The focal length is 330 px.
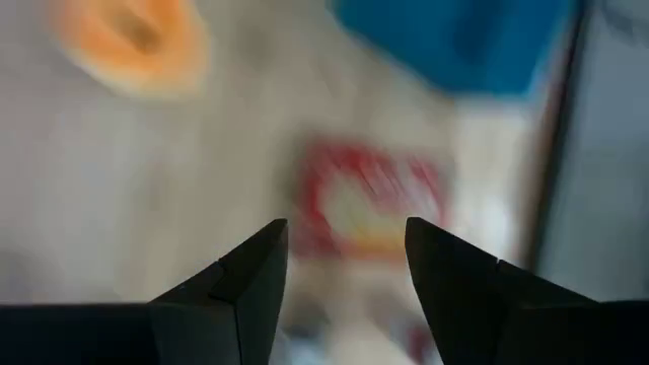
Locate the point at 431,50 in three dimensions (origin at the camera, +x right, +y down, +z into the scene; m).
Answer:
(0.080, -0.096, 0.242)

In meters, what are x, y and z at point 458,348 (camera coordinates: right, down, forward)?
(0.031, 0.038, 0.075)

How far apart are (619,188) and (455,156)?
0.262m

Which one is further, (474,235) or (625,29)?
(625,29)

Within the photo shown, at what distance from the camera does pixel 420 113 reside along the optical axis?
32.0 centimetres

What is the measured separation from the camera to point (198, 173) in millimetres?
255

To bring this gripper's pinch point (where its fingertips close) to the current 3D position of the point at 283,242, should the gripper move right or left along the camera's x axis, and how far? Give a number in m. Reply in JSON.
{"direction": "left", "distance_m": 0.022}

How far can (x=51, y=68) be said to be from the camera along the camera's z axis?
0.219 metres

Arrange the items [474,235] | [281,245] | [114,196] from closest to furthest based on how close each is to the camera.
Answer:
[281,245] < [114,196] < [474,235]

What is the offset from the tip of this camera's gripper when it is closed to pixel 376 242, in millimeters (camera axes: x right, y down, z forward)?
(37, 37, 182)

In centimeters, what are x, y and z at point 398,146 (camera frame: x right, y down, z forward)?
(7.2, -3.2, 31.4)

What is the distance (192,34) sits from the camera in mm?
221

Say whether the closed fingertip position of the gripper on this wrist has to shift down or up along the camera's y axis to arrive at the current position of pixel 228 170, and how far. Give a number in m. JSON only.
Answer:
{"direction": "up", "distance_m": 0.026}

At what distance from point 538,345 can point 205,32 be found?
24.6 centimetres

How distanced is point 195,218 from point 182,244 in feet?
0.074

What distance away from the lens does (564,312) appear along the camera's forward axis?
0.047m

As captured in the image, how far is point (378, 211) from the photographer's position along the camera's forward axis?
28.7 centimetres

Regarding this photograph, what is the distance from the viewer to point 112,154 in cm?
23.5

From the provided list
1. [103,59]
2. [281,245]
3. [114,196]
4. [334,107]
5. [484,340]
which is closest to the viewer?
[484,340]

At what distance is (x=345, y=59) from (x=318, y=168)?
102 millimetres

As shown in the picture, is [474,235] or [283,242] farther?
[474,235]

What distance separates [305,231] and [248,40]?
0.526 feet

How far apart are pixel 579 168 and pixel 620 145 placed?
0.278 ft

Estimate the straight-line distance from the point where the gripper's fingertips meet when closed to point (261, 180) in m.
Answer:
0.175

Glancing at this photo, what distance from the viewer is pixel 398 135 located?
1.027ft

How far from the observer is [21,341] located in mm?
33

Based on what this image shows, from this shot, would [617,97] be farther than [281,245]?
Yes
